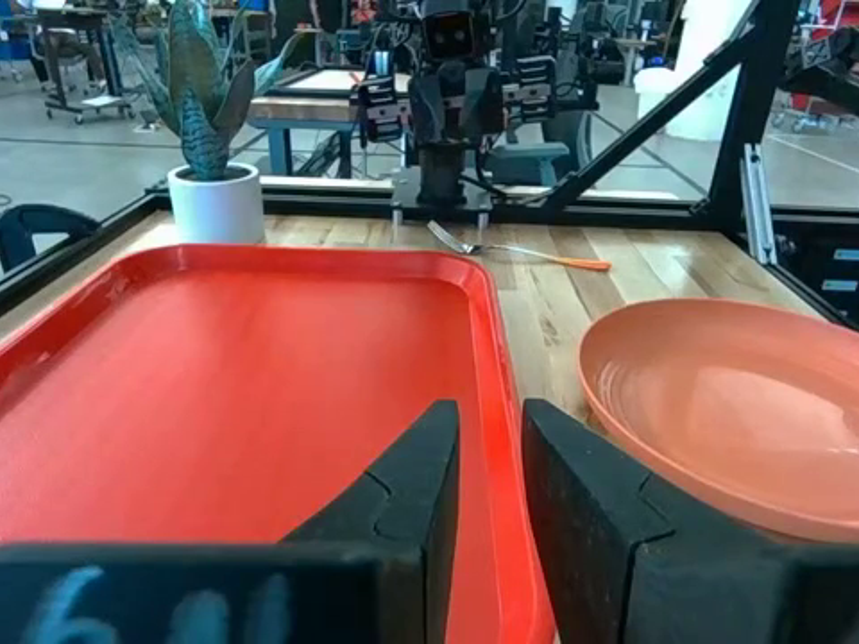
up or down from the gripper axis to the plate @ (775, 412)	down
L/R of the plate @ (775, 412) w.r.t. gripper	right
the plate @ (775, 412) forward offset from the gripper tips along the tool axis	25.9 cm
